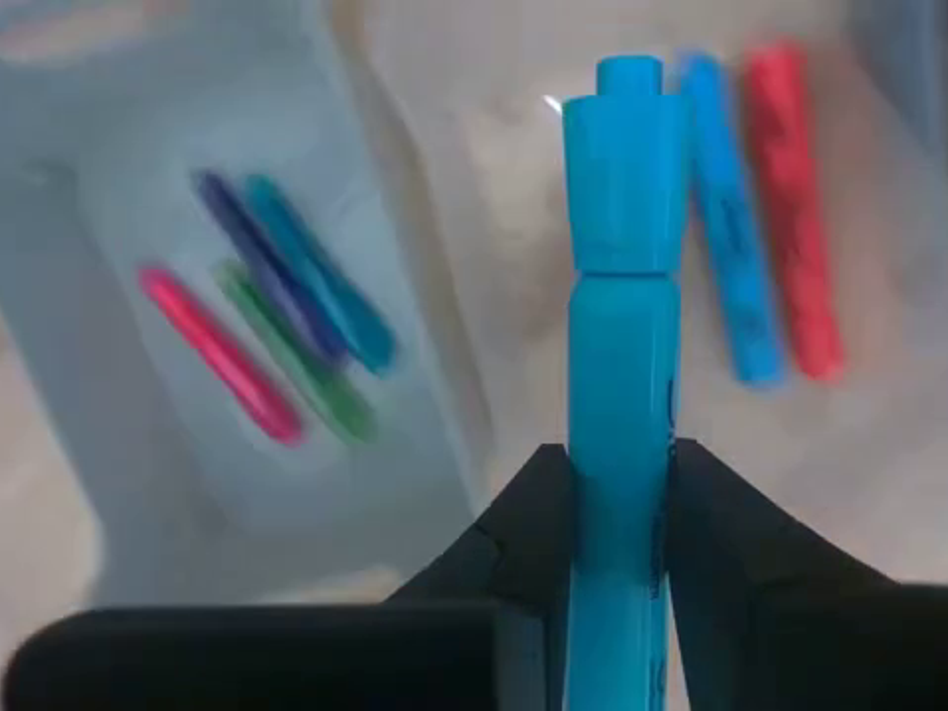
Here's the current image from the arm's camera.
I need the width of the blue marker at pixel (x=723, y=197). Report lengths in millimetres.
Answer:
roughly 19 millimetres
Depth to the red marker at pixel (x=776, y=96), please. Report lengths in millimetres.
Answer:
roughly 216 millimetres
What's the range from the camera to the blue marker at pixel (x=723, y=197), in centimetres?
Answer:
roughly 22.7 centimetres
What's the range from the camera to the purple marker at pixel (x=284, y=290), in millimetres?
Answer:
roughly 248 millimetres
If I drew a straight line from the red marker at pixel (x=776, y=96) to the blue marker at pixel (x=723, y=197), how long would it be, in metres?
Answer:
roughly 0.037 metres
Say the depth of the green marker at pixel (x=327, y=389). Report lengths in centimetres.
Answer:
roughly 26.1 centimetres
